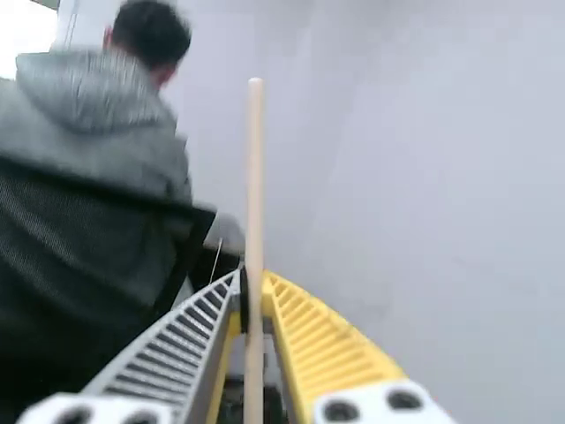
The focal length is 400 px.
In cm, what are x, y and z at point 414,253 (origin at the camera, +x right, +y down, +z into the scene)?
(36.4, 11.8, 103.4)

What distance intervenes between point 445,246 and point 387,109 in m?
0.482

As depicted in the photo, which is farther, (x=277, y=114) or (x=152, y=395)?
(x=277, y=114)

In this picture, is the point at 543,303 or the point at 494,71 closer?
the point at 543,303

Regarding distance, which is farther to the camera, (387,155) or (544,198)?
(387,155)

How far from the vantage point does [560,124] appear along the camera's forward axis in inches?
31.77

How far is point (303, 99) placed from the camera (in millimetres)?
1544

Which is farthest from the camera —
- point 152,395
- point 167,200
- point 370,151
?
point 370,151

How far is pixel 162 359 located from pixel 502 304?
2.947 ft

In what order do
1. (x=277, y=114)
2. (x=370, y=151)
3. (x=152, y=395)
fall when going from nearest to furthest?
(x=152, y=395)
(x=370, y=151)
(x=277, y=114)

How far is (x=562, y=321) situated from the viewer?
2.376ft

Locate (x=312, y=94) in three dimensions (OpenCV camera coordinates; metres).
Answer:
(0.151, -0.428, 1.521)

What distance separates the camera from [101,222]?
643 mm

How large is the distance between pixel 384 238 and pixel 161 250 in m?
0.662

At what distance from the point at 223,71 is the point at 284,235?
0.723 meters

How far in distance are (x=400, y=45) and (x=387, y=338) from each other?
0.869 metres

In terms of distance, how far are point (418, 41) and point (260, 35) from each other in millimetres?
683

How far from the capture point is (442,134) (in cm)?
104.4

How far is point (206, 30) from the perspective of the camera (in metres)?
1.658

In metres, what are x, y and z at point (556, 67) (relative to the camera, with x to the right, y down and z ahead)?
(0.594, -0.292, 0.838)

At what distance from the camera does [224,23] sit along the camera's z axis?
1645mm

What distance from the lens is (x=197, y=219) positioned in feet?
2.309

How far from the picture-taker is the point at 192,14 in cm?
165.8
